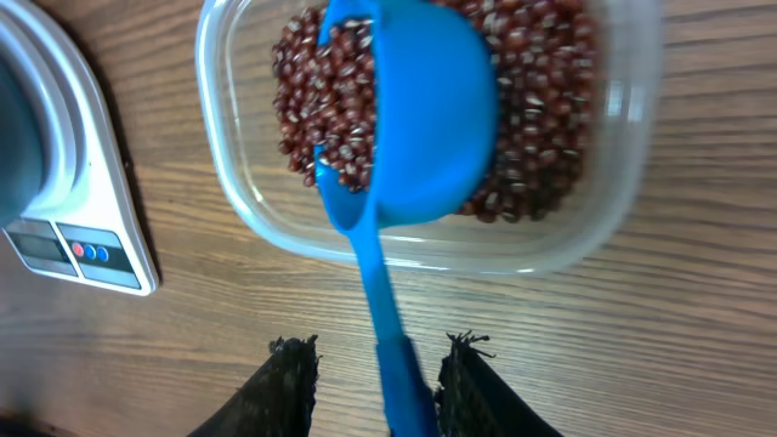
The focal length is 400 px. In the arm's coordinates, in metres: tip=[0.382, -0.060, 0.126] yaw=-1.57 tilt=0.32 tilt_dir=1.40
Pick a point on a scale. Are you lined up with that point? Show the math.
Scale: at (74, 236)
Where the gripper would land: (464, 195)
Gap right in the image ≈ -0.297 m
Gap up in the image ≈ -0.060 m
Image right, in the arm's axes = (cos(yaw), sin(yaw)) = (cos(-1.57), sin(-1.57)) = (0.001, -1.000)
Image up, in the arm's axes = (-sin(yaw), cos(yaw)) = (1.000, 0.001)
Move = gap right * image right + gap up * image up = -0.297 * (0.001, -1.000) + (-0.060) * (1.000, 0.001) = (-0.060, 0.297) m
Goal = tip + move = (0.382, -0.060) + (-0.060, 0.297) = (0.322, 0.237) m
Distance to move = sqrt((-0.060)^2 + 0.297^2) = 0.303 m
Lined up (within 0.02 m)? 0.303 >= 0.02, so no
